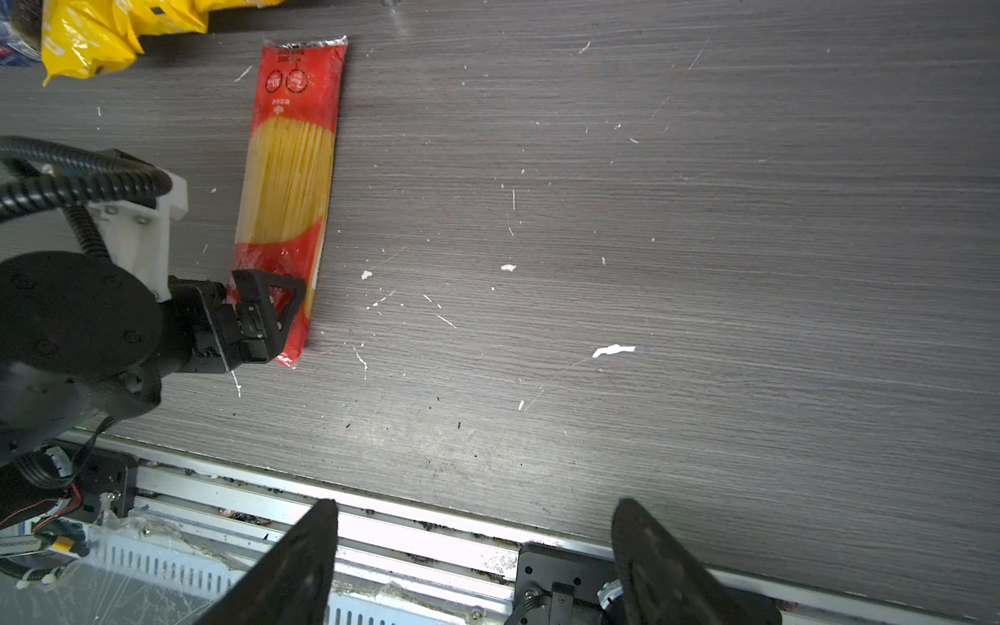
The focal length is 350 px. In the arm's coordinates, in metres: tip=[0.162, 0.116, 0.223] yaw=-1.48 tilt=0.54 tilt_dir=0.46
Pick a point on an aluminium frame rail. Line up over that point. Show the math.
Aluminium frame rail: at (379, 520)
Spot straight below the gripper: (538, 385)
Gap right in the image ≈ -0.149 m
Gap up in the image ≈ -0.125 m
Image right, in the arm's axes = (cos(yaw), sin(yaw)) = (cos(-1.48), sin(-1.48)) = (0.091, -0.996)
Image up, in the arm's axes = (-sin(yaw), cos(yaw)) = (0.996, 0.091)
Move = gap right * image right + gap up * image up = -0.149 * (0.091, -0.996) + (-0.125) * (0.996, 0.091) = (-0.138, 0.137) m
Goal = tip + move = (0.162, 0.116) + (-0.138, 0.137) = (0.024, 0.253) m
Distance to move = sqrt((-0.138)^2 + 0.137^2) = 0.194 m
Lined up already (within 0.02 m)? 0.194 >= 0.02, so no
